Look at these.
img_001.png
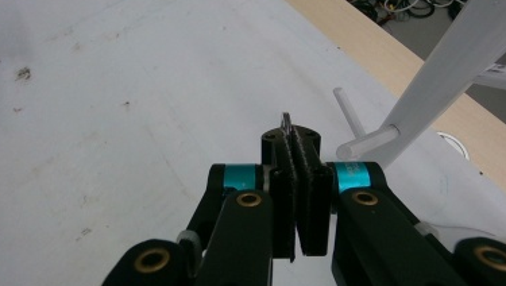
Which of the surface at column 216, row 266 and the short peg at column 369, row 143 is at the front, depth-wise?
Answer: the surface at column 216, row 266
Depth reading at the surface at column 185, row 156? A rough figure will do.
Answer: 31 centimetres
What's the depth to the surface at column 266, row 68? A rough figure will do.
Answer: 35 centimetres
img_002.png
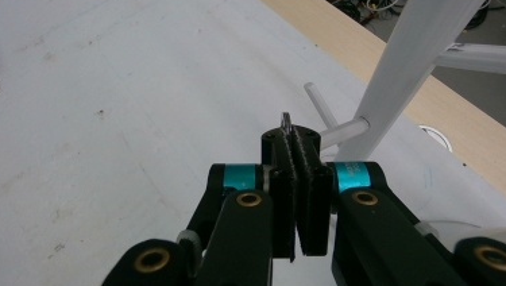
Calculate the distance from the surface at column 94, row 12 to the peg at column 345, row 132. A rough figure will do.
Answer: 41 centimetres
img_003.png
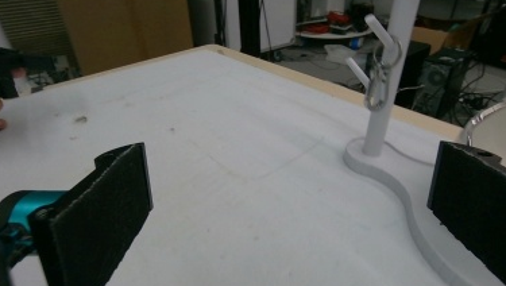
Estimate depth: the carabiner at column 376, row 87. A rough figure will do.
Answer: 28 centimetres
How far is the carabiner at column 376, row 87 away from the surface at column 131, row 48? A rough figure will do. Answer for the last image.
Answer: 198 centimetres
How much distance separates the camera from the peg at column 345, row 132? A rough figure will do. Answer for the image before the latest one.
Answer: 14 centimetres
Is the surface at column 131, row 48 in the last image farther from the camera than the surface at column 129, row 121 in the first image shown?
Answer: yes
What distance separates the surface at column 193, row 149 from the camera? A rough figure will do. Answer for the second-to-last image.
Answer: 30 centimetres
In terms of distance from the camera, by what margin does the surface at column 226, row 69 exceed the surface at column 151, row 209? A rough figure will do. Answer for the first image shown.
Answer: 6 centimetres
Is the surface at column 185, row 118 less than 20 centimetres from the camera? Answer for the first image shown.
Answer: no
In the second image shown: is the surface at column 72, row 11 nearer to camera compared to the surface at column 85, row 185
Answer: no
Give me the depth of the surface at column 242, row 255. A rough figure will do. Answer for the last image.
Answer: 25 centimetres
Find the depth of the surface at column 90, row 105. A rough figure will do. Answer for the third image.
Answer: 50 centimetres
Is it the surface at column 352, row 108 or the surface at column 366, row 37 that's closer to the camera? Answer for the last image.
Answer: the surface at column 352, row 108
